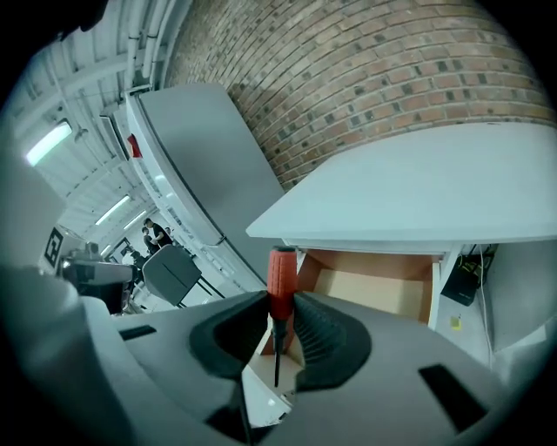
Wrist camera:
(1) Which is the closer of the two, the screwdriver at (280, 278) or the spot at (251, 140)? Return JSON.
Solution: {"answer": "screwdriver at (280, 278)"}
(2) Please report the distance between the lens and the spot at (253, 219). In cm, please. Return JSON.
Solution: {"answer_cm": 73.5}
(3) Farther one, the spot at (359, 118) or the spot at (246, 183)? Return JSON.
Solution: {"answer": "spot at (246, 183)"}
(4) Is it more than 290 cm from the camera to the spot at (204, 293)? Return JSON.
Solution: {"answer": false}
